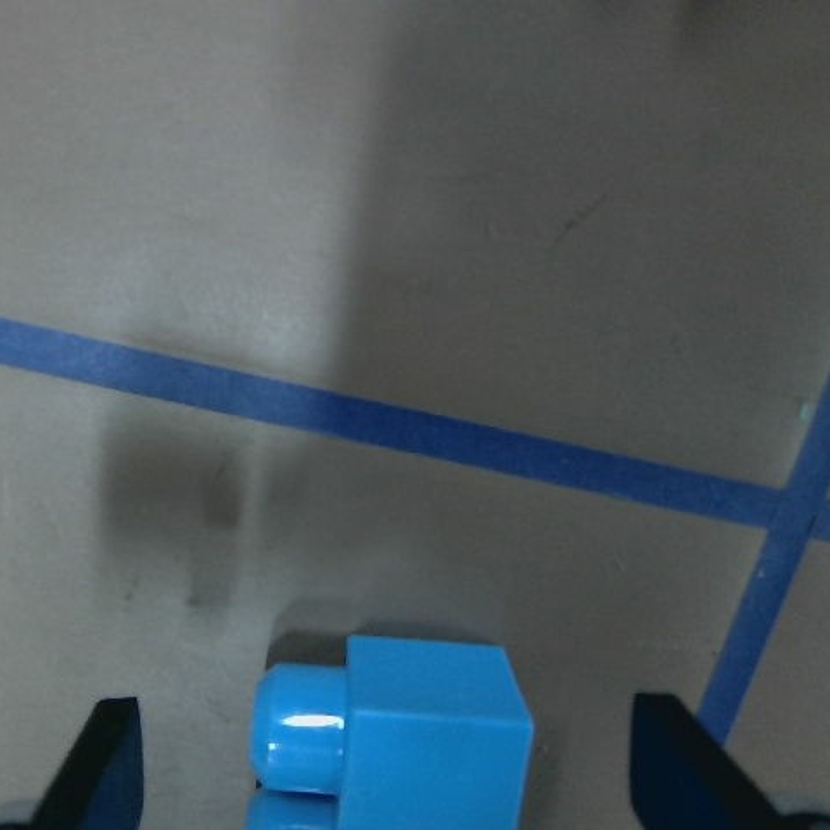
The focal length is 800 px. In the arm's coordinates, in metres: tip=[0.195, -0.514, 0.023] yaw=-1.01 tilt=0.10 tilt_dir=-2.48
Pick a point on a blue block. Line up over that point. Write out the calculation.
Blue block: at (417, 734)
Going straight down, the gripper lands at: (386, 680)
Error right in the picture ≈ 0.005 m
Error up in the picture ≈ -0.008 m
Picture right, in the arm's axes = (cos(yaw), sin(yaw)) = (cos(-1.01), sin(-1.01)) = (0.532, -0.847)
Picture up, in the arm's axes = (-sin(yaw), cos(yaw)) = (0.847, 0.532)
Move = error right * picture right + error up * picture up = 0.005 * (0.532, -0.847) + (-0.008) * (0.847, 0.532) = (-0.004, -0.008) m
Goal = tip + move = (0.195, -0.514) + (-0.004, -0.008) = (0.191, -0.522) m
Distance to move = sqrt((-0.004)^2 + (-0.008)^2) = 0.009 m
Lined up already (within 0.02 m)? 0.009 < 0.02, so yes
